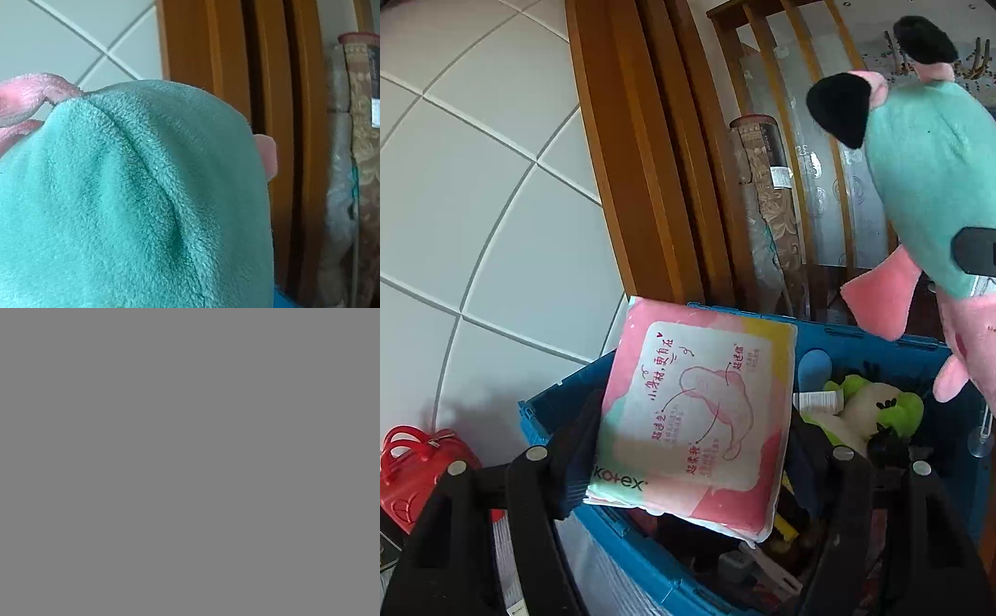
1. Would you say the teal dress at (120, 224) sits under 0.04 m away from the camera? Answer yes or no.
no
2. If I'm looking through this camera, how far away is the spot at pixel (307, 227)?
0.957 m
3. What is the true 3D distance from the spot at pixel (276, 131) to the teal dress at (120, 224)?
0.839 m
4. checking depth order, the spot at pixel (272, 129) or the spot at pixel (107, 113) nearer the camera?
the spot at pixel (107, 113)
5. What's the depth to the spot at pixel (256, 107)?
0.866 m
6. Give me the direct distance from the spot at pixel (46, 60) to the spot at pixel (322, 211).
0.929 m
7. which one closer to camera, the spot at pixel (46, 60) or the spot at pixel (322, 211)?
the spot at pixel (46, 60)
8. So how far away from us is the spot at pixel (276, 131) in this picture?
0.866 m
